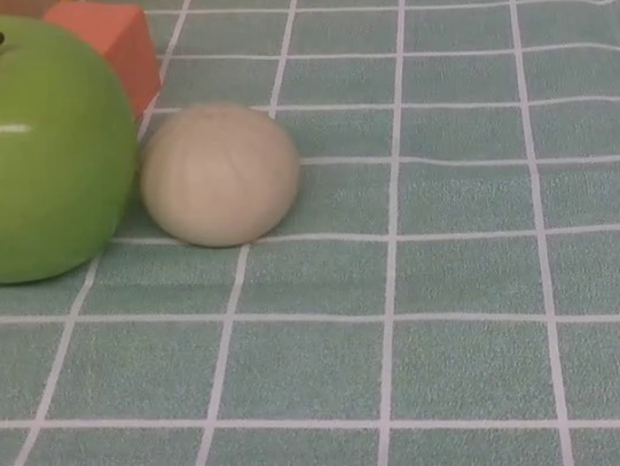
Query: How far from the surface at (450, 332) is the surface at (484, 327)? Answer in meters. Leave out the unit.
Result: 0.010
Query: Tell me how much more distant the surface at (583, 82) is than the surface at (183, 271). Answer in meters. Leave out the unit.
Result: 0.063
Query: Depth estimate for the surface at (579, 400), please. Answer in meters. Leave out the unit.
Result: 0.278
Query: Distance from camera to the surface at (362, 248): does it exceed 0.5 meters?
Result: Nope
